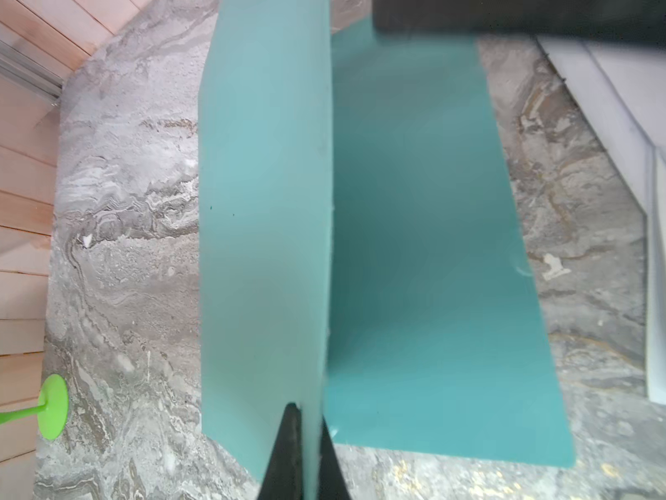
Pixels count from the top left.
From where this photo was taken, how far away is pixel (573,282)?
About 17.3 centimeters.
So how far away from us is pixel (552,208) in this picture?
Somewhere near 18.2 centimeters.
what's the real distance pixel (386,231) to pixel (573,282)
10.6 centimeters
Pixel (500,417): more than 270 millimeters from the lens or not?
No.
